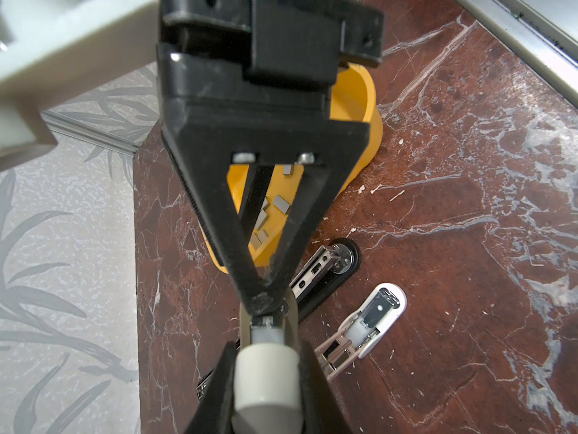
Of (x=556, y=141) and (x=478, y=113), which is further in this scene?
(x=478, y=113)

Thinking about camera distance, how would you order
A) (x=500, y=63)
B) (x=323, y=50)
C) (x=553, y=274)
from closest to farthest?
(x=323, y=50)
(x=553, y=274)
(x=500, y=63)

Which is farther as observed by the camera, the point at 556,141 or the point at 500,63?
the point at 500,63

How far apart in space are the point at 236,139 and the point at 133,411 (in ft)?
2.15

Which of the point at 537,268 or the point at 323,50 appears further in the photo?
the point at 537,268

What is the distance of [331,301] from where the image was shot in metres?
0.27

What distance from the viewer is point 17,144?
66mm

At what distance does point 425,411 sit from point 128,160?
0.88m

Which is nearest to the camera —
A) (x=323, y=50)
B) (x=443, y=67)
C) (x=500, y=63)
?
(x=323, y=50)

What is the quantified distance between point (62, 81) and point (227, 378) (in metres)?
0.10

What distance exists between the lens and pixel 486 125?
21.0 centimetres

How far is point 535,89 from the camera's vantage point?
0.20 meters

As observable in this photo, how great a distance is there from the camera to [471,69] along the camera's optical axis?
0.22 metres

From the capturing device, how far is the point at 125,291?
0.57 m

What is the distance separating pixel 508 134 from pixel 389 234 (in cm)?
11.3

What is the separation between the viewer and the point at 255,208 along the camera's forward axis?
147 millimetres

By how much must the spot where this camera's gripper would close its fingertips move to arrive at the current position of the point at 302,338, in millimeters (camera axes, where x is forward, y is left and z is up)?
(184, -23, -78)

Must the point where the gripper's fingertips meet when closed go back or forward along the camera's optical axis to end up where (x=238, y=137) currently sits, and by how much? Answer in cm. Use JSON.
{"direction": "back", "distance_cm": 2.9}

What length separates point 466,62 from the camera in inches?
8.87

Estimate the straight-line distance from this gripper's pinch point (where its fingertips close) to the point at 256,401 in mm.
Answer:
29

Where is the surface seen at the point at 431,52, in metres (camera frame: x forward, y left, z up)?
(0.243, -0.135, 0.146)

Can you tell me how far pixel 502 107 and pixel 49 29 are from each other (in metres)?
0.28

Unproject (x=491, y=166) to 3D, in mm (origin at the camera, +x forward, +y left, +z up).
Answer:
(204, -158, 37)

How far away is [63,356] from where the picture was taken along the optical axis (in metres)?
0.44

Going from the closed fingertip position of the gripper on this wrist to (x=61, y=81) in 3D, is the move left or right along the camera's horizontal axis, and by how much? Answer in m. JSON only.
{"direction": "left", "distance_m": 0.066}

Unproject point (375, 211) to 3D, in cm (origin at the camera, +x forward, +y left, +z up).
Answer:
(25.2, -8.5, 0.6)

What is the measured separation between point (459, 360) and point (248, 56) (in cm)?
23.9
